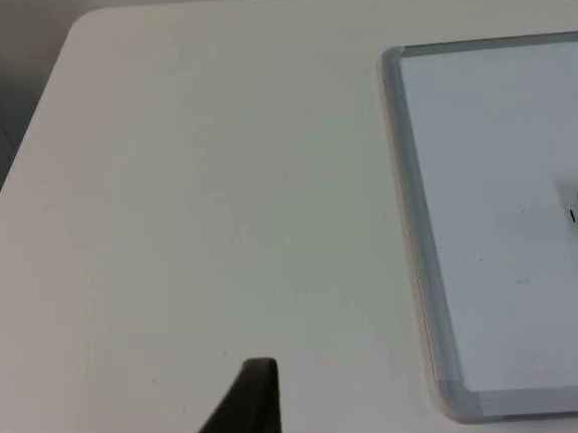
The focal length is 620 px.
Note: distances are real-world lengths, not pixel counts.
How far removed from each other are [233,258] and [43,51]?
1.609 ft

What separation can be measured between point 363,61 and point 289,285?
0.281m

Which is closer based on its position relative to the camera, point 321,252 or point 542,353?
point 542,353

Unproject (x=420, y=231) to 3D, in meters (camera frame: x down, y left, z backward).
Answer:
(0.011, -0.102, -0.483)

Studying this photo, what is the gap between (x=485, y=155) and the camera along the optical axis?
1.732 feet

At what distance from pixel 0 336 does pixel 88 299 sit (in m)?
0.065

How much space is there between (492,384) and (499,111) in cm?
26.9

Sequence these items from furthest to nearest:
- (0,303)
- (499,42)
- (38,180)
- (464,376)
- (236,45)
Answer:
(236,45) > (499,42) > (38,180) > (0,303) > (464,376)

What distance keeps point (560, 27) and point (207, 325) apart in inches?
18.78

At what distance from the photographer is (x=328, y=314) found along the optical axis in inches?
17.35

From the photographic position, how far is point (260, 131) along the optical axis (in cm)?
57.8

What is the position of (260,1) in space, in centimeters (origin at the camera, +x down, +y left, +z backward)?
(-24.9, 3.3, -72.6)

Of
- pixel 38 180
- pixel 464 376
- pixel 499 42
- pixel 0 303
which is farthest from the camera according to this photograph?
pixel 499 42

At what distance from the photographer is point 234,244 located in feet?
1.613

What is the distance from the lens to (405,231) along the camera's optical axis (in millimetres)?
485

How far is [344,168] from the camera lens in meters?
0.536

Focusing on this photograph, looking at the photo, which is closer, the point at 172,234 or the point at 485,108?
the point at 172,234

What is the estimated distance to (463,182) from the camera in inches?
20.10

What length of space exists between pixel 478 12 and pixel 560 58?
0.113m

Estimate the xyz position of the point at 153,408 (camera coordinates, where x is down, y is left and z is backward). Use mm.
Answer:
(126, 89, -405)

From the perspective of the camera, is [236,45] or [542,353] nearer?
[542,353]

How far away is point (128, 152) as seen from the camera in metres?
0.573

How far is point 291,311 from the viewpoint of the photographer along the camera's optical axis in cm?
44.5
